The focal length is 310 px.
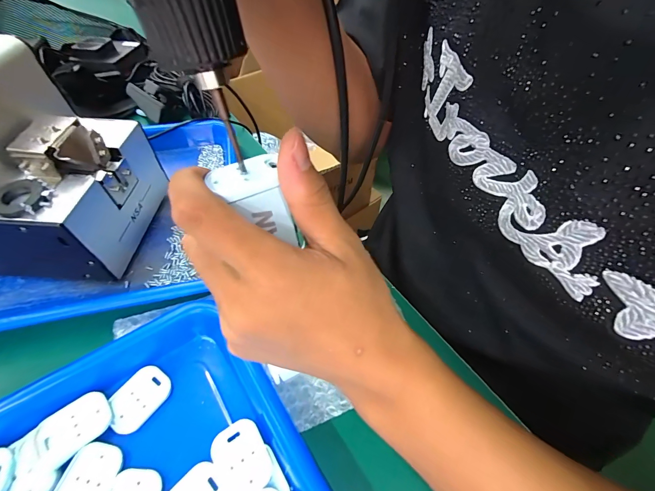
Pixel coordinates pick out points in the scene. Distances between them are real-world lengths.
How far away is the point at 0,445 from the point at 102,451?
63 mm

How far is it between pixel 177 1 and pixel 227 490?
23.6 centimetres

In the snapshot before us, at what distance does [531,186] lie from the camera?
152 mm

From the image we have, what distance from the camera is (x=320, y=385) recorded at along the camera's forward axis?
22.6cm

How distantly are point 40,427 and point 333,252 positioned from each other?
0.710 ft

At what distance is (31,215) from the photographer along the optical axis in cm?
20.9

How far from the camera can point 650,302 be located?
121mm

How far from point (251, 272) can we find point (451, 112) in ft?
0.504

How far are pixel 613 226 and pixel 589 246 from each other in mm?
15

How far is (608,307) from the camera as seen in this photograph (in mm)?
136

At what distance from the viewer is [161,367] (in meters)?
0.224

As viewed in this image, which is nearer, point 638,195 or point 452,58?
point 638,195

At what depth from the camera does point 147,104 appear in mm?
411

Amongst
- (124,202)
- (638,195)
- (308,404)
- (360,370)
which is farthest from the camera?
(124,202)

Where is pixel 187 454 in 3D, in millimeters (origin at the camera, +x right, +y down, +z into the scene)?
(-86, 128, 194)

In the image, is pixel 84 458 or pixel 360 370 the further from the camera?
pixel 84 458

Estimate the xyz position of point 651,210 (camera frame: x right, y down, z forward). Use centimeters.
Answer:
(10.9, -1.2, 10.6)

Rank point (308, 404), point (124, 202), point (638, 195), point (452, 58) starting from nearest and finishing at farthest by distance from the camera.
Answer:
point (638, 195) < point (452, 58) < point (308, 404) < point (124, 202)

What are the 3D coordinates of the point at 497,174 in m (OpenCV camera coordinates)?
(0.094, -0.040, 0.175)

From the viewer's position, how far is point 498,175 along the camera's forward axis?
0.174 metres

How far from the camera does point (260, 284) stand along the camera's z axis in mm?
126

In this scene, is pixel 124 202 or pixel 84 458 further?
pixel 124 202

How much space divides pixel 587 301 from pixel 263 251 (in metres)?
0.147
